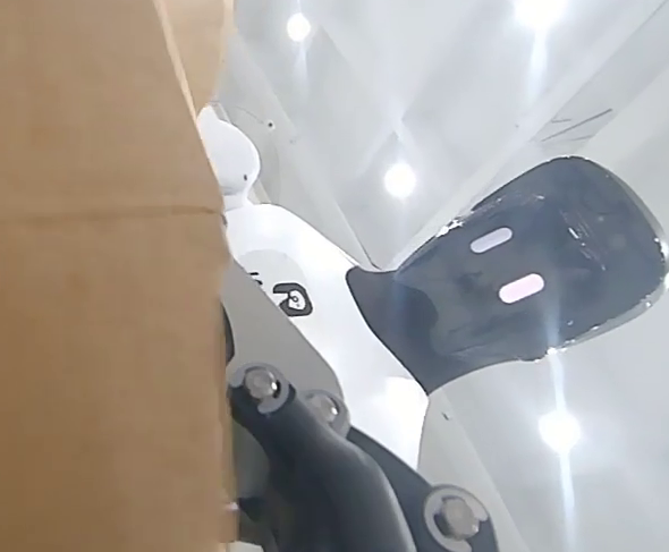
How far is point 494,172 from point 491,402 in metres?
1.89

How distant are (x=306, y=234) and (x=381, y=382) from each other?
15.4cm

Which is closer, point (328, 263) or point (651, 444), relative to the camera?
point (328, 263)

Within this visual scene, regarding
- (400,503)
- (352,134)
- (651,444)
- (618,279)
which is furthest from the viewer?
(352,134)

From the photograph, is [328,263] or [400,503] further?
[328,263]

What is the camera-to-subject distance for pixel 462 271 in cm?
55.4

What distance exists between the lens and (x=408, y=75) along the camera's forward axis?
4902 millimetres

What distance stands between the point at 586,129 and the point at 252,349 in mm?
4849

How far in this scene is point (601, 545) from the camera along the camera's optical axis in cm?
456.4

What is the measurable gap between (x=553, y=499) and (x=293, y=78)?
14.256 ft

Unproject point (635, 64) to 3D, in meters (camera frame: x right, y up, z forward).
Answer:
(2.042, 1.459, 4.141)

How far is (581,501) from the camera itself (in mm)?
4633

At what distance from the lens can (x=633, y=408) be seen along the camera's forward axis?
4313mm

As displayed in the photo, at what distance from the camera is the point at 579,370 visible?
14.647 ft

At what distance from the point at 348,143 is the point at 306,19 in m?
1.27

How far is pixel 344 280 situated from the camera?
507 mm

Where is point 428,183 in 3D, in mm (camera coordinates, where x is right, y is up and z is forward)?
(809, 826, 5097)

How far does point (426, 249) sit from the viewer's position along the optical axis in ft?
1.92

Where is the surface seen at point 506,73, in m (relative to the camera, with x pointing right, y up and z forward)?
(1.323, 1.586, 4.548)

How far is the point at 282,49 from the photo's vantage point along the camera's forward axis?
548.5 centimetres

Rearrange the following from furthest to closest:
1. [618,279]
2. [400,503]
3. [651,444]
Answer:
[651,444]
[618,279]
[400,503]

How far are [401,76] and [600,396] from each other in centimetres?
294.1

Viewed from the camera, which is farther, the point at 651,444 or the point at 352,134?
the point at 352,134
